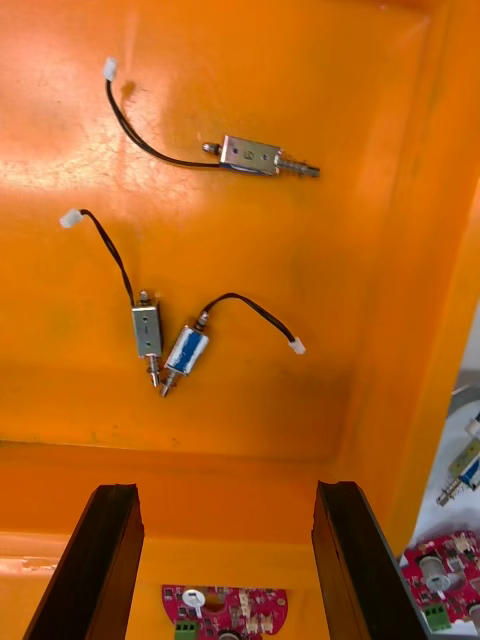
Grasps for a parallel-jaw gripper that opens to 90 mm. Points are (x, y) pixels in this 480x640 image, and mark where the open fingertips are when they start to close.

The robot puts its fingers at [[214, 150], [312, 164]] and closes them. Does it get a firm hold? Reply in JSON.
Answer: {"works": false, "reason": "too_narrow"}

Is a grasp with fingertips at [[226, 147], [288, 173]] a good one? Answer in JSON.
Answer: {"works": false, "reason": "too_narrow"}

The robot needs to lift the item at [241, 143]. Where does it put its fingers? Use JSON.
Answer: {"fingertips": [[254, 196], [265, 123]]}

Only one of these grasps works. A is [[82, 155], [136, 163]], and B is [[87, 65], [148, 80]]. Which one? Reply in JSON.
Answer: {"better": "B", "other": "misses"}

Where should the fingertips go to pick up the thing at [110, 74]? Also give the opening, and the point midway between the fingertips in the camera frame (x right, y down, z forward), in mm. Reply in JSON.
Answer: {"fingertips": [[88, 88], [143, 98]], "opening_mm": 28, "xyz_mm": [-57, -109, 196]}

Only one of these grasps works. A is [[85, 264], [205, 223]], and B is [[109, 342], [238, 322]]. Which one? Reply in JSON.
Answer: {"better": "B", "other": "misses"}

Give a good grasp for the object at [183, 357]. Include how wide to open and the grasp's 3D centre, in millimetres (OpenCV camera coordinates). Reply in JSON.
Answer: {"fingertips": [[121, 343], [227, 320]], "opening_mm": 64, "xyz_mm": [-33, 13, 232]}

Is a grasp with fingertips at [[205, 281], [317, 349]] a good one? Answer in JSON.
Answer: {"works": true}

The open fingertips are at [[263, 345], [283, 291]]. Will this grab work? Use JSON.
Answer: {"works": true}

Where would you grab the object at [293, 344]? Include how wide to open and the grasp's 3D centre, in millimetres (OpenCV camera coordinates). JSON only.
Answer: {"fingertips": [[252, 329], [279, 290]], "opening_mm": 27, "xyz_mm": [20, 0, 228]}

